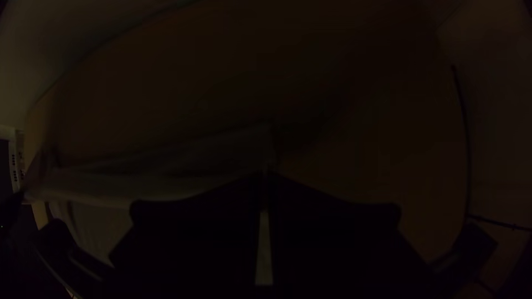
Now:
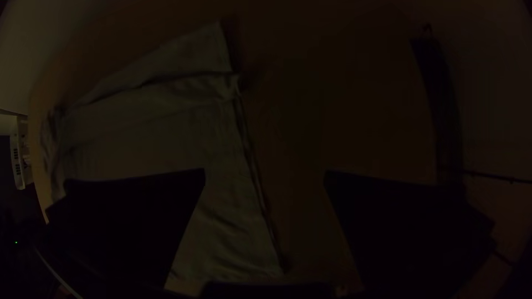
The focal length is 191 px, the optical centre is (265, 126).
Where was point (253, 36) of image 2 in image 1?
[309, 161]
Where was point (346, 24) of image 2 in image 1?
[418, 136]
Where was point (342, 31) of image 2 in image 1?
[412, 149]
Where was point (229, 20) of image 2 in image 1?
[274, 128]
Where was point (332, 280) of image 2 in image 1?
out of view
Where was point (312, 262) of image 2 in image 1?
out of view
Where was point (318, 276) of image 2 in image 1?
out of view
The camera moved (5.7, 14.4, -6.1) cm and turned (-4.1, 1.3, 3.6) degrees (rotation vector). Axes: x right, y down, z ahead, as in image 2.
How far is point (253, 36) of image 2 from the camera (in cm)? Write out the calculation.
Match in image 1: (309, 161)
Lens distortion: too large to triangulate
Estimated depth ≈ 24.4 cm
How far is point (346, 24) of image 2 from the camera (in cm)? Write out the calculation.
Match in image 1: (418, 136)
Lens distortion: too large to triangulate
Estimated depth ≈ 24.0 cm
